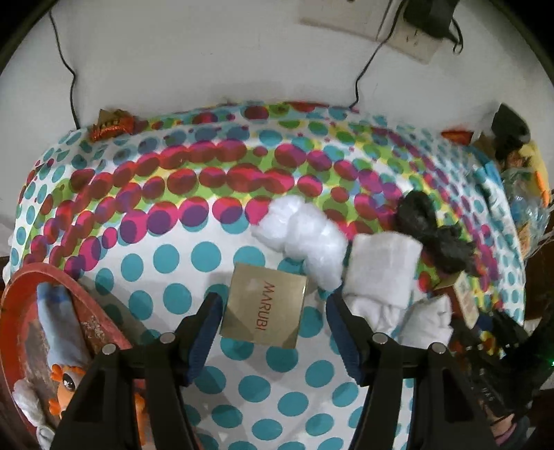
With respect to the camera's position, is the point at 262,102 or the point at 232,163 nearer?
the point at 232,163

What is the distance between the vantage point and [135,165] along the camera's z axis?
0.180 m

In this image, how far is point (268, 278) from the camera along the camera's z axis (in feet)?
0.384

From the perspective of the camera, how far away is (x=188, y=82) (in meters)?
0.177

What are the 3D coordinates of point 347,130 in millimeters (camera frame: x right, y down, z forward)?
(89, -131, 222)

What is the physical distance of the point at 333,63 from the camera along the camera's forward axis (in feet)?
0.558

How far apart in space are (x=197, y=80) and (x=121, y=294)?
231 millimetres

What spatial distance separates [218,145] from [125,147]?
0.386ft

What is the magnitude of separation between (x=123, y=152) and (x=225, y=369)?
0.803ft

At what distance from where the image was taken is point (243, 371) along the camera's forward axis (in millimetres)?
136

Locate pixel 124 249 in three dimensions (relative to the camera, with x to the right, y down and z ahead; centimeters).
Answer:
(-13.2, 0.9, 15.4)

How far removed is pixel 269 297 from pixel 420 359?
0.084 m

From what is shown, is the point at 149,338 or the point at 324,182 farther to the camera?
the point at 324,182

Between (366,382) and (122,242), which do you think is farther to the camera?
(122,242)

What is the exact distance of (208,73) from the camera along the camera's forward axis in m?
0.173

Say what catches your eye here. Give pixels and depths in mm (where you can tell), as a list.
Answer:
- orange toy [64,380]
- fluffy white wad [305,238]: 135 mm
- crinkled black plastic bag [436,242]: 163 mm
- folded white towel [381,273]: 123 mm
- round red tray [20,311]
- dotted cloth [194,249]: 161 mm

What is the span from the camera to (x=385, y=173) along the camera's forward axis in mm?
207

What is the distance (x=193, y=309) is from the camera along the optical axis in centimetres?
14.7
